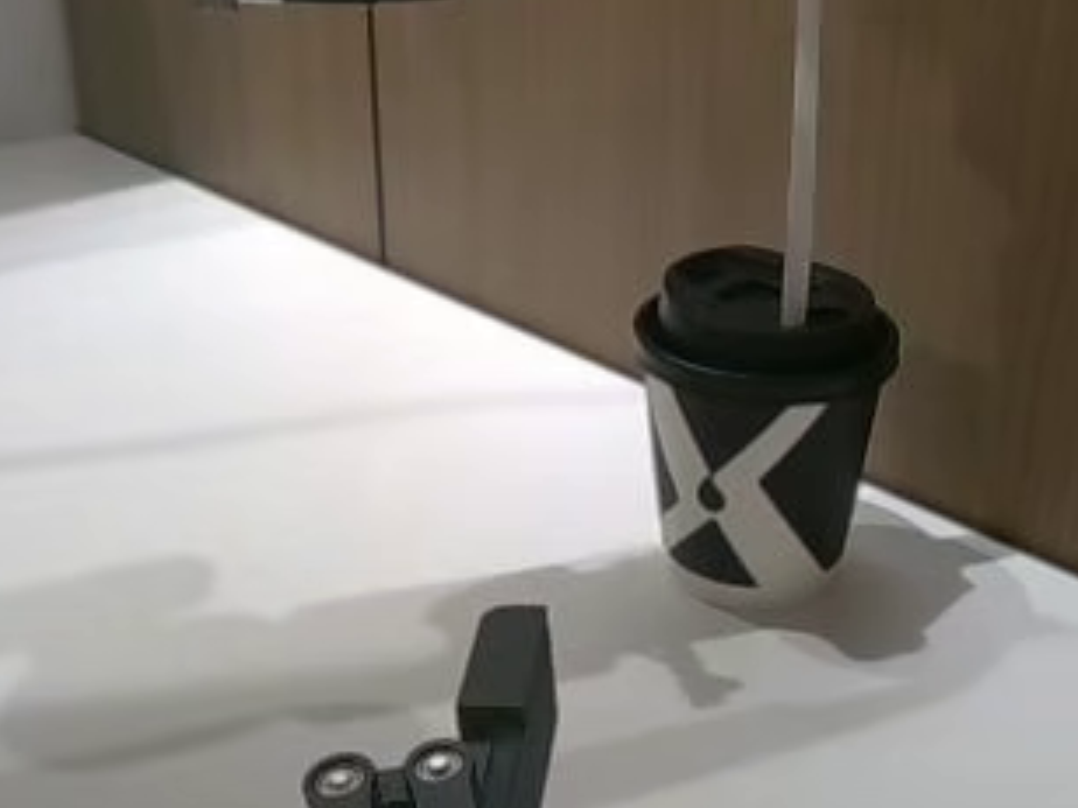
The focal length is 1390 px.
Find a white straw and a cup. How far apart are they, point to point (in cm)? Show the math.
White straw: pixel (803, 222), depth ≈ 44.0 cm
Cup: pixel (764, 404), depth ≈ 43.3 cm
Gap across the image ≈ 5.9 cm
Depth gap = 44.0 − 43.3 = 0.7 cm
Straight-line distance = √(gap across the image² + depth gap²) = √(5.9² + 0.7²) = 5.9 cm
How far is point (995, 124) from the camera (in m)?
0.484
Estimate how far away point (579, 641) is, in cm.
45.6
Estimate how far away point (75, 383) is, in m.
0.610
